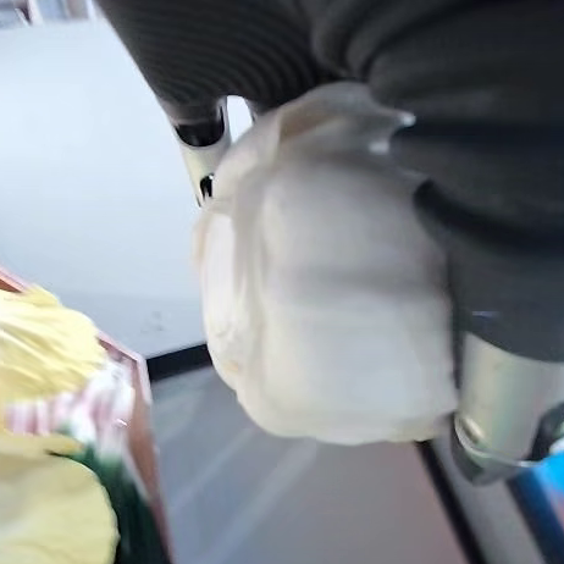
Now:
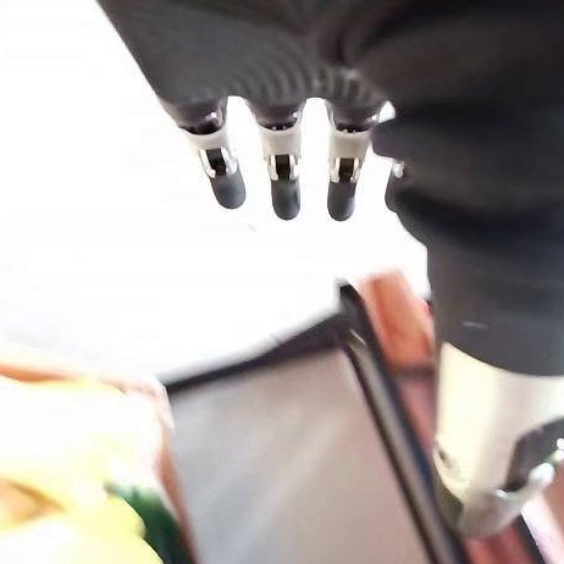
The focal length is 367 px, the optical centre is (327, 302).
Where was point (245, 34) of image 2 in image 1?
on the gripper
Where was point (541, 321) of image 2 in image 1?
on the gripper
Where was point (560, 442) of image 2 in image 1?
on the gripper
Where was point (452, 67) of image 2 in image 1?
on the gripper
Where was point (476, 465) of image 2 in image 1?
on the gripper
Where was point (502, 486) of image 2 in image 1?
on the gripper
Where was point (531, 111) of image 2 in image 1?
on the gripper
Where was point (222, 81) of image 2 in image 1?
on the gripper
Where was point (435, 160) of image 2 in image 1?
on the gripper
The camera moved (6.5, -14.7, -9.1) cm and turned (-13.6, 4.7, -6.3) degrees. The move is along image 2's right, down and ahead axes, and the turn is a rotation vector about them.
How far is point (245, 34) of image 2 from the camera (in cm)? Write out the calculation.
Same point in image 1: it moves with the camera, so can't triangulate
Depth by eye ≈ 7.0 cm
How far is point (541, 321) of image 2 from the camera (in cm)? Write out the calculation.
Same point in image 1: it moves with the camera, so can't triangulate
Depth by eye ≈ 7.0 cm
